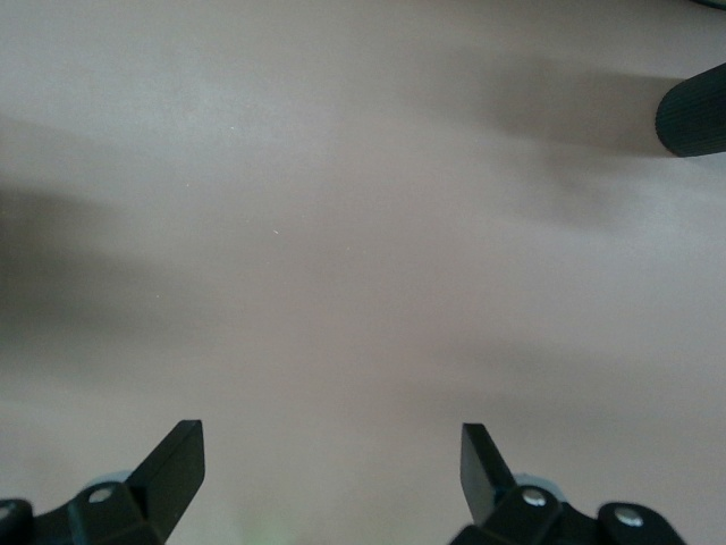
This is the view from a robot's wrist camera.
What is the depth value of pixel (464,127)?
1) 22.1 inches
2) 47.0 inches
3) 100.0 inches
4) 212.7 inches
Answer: 1) 22.1 inches
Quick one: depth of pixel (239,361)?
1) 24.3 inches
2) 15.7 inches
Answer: 1) 24.3 inches
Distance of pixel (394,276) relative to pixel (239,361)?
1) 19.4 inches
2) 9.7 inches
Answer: 2) 9.7 inches
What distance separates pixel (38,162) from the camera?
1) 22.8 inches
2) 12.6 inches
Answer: 1) 22.8 inches
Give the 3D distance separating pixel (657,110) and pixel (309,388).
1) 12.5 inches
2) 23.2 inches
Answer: 2) 23.2 inches
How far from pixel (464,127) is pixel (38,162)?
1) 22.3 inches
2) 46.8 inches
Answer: 1) 22.3 inches
